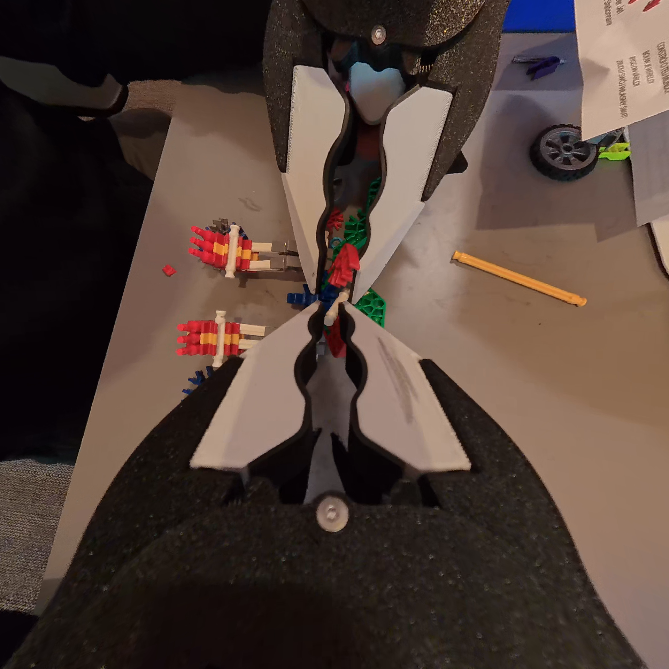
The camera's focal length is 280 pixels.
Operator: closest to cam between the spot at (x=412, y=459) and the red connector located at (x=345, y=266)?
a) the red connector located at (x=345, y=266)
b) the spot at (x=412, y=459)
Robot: b
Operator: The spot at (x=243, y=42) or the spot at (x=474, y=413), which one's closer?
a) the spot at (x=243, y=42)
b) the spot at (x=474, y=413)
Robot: b
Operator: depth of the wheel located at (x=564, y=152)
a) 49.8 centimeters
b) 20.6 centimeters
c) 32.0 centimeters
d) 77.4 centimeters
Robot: b
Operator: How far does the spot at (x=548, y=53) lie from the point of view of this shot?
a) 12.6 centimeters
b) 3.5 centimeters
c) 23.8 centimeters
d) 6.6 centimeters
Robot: c
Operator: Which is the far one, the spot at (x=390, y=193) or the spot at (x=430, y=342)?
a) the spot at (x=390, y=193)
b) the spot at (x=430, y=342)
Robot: b
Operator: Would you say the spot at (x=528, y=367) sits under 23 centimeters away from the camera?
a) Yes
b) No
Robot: a
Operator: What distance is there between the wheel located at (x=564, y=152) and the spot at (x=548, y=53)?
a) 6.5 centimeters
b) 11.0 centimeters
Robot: b
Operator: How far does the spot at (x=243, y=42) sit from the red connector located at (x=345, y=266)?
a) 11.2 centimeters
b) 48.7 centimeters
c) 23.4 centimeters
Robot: c
